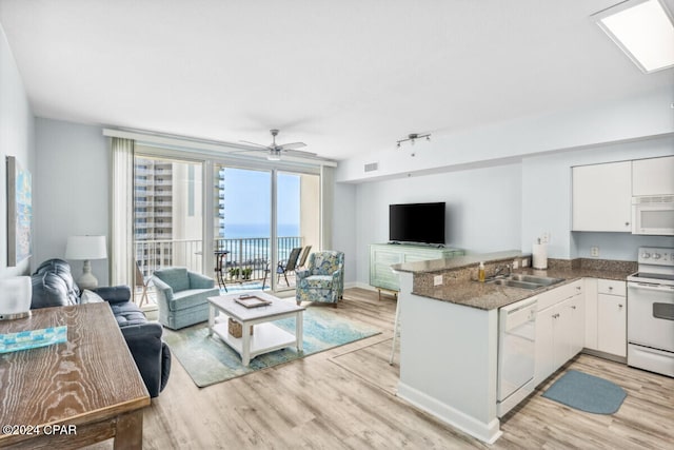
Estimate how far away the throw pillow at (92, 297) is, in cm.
322.9
